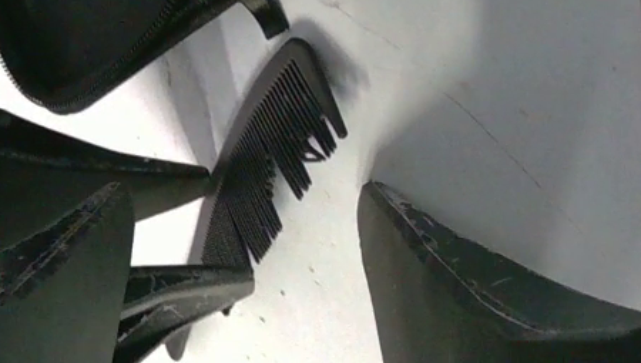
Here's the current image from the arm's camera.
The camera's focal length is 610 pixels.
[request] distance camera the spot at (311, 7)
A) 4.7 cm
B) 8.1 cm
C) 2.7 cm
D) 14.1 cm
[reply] D
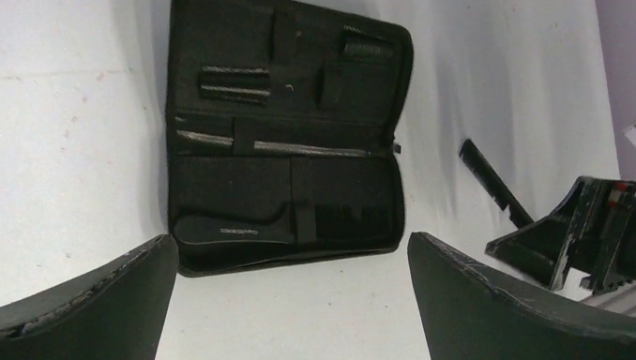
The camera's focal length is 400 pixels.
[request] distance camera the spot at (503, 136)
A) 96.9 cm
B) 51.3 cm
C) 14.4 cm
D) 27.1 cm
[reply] B
